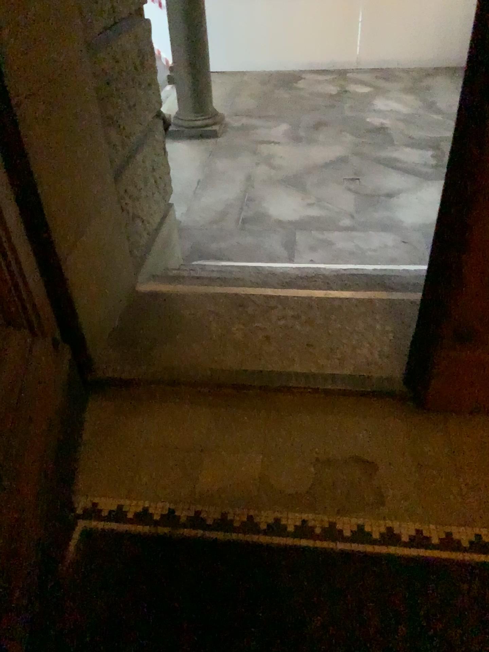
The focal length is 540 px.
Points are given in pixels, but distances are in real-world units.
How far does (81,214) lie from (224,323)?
73 cm

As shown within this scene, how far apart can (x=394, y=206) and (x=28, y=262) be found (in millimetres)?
3874

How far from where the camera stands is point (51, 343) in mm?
1606

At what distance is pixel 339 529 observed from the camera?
5.05ft

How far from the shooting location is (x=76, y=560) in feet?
4.91

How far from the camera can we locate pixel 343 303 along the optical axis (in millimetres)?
2381

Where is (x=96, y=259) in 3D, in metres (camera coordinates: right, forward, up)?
(-0.57, 2.10, 0.23)

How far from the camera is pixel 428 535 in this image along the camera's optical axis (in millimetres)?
1506

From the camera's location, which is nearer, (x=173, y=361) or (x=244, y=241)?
(x=173, y=361)

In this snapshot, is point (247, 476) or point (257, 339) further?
point (257, 339)

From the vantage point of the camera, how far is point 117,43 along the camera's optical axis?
2338 millimetres

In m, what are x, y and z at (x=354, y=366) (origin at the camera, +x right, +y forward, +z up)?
(0.41, 2.02, -0.18)

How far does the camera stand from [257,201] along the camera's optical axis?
4957mm

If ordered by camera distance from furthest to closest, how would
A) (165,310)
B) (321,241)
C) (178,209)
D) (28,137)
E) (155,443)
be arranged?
(178,209)
(321,241)
(165,310)
(155,443)
(28,137)

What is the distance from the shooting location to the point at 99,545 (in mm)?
1529

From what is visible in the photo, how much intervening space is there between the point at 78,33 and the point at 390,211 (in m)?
3.33

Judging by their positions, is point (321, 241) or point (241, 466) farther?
point (321, 241)

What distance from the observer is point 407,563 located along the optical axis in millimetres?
1450

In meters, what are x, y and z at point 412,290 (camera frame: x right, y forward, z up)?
(0.84, 2.67, 0.14)

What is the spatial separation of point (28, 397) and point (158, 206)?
1.88 meters

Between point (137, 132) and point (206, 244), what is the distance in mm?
1774

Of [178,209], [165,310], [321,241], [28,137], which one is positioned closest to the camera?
[28,137]

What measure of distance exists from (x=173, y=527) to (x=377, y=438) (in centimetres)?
72
